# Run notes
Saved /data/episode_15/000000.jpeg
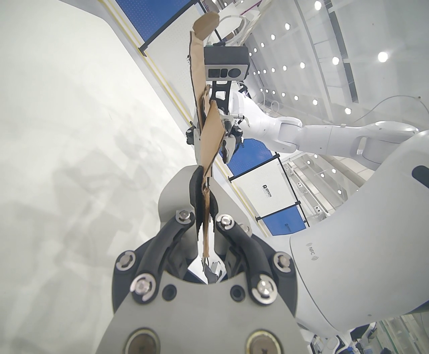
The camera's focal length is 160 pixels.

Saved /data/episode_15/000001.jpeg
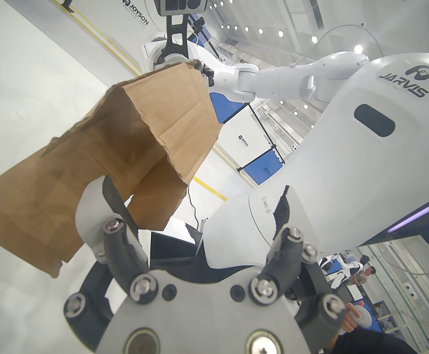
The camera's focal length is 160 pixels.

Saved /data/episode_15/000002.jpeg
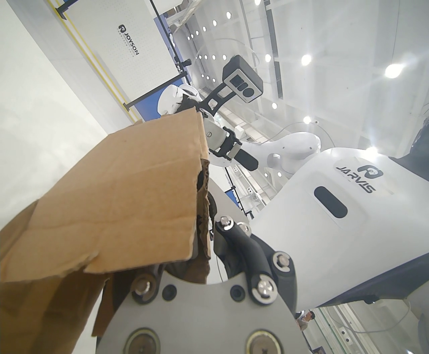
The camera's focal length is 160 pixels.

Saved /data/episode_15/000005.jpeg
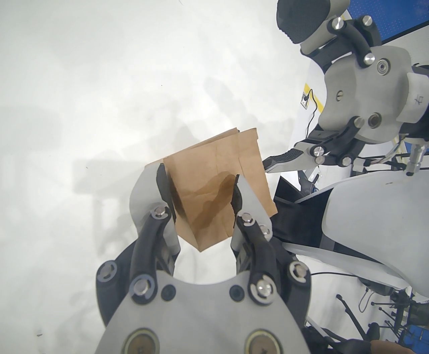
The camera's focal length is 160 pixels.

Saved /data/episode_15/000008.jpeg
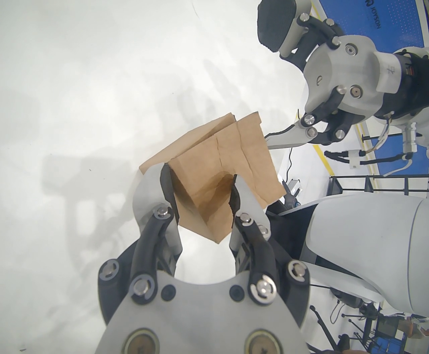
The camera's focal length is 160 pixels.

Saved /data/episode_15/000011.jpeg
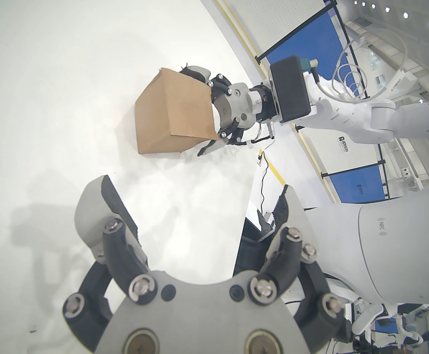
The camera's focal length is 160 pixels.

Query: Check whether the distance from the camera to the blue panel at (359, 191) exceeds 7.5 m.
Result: No
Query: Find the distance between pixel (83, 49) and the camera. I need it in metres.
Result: Its depth is about 0.20 m.
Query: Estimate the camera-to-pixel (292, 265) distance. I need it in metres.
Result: Its depth is about 0.07 m.
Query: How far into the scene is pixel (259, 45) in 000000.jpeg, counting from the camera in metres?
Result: 6.11 m.
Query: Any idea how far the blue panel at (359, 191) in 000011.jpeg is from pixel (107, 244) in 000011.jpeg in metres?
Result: Looks like 4.93 m.
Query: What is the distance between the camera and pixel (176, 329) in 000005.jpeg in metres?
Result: 0.05 m, roughly.
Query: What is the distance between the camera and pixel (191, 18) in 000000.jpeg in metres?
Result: The camera is 2.13 m from pixel (191, 18) in 000000.jpeg.
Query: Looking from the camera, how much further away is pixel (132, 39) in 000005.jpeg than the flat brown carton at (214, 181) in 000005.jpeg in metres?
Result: Looks like 0.05 m.
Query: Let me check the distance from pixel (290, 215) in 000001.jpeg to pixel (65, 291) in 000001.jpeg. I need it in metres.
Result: Estimated: 0.28 m.
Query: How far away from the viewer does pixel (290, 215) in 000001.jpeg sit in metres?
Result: It's about 0.09 m away.
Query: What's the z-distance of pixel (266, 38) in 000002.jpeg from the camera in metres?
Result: It's about 4.29 m away.
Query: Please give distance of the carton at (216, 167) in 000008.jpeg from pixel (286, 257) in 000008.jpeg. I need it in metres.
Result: It's about 0.08 m.
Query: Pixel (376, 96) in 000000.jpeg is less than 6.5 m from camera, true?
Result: Yes
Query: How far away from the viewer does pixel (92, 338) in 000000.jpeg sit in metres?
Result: Pixel (92, 338) in 000000.jpeg sits about 0.15 m away.
